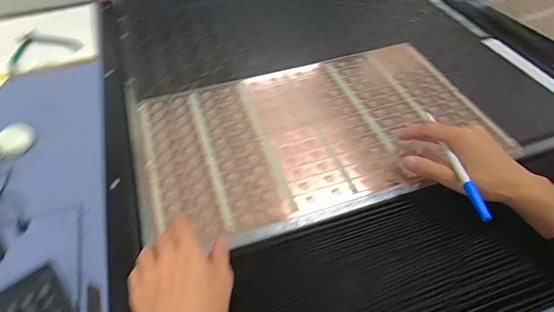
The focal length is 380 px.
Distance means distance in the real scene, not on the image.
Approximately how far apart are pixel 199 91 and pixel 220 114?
74 millimetres

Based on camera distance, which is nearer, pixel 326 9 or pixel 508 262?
pixel 508 262

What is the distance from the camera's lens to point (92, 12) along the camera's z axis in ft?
2.672

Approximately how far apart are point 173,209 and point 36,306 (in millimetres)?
173

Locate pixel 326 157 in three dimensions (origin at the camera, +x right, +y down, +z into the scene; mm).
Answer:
(71, 3, 544)

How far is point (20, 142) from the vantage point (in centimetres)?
61.1

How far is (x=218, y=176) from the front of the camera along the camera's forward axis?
522mm

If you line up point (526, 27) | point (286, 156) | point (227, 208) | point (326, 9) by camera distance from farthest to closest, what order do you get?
point (326, 9) > point (526, 27) > point (286, 156) > point (227, 208)

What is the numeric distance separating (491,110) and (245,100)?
40.4 centimetres

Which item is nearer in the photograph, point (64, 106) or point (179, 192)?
point (179, 192)

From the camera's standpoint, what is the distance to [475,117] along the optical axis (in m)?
0.591

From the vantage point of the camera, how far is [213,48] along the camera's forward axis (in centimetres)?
74.0

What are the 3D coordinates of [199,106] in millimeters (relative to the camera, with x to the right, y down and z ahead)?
(-128, -82, 621)

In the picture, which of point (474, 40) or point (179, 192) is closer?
point (179, 192)

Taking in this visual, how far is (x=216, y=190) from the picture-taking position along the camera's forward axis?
0.505 m

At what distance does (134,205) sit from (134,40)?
0.433m

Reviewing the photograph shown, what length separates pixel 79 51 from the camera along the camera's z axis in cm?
73.0

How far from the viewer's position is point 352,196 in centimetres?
49.3

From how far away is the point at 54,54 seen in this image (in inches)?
28.45

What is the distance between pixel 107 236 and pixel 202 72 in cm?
34.7

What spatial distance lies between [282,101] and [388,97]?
0.176 metres

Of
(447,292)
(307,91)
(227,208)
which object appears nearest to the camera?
(447,292)

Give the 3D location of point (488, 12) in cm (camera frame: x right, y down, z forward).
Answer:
(43.2, -29.4, 76.9)
